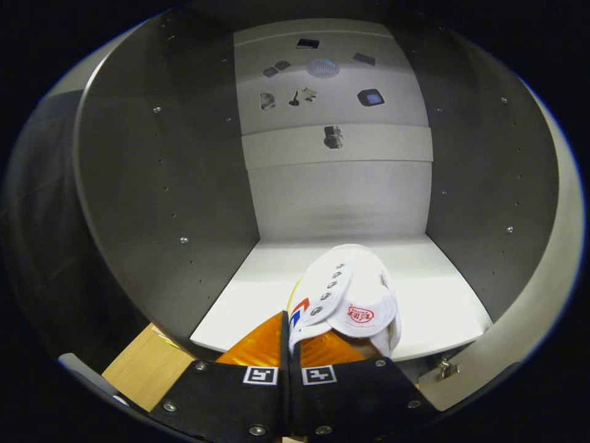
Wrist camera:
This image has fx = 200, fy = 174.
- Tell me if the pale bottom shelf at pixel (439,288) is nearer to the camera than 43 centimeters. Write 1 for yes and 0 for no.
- 1
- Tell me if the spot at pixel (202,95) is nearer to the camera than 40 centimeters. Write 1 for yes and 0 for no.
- 1
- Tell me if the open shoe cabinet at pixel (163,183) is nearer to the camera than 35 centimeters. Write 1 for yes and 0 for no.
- 1
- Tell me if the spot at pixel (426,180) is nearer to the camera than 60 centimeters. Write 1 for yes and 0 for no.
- 1
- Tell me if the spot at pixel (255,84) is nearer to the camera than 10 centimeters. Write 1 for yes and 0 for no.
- 0
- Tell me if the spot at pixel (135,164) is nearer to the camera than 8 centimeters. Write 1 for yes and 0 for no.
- 0
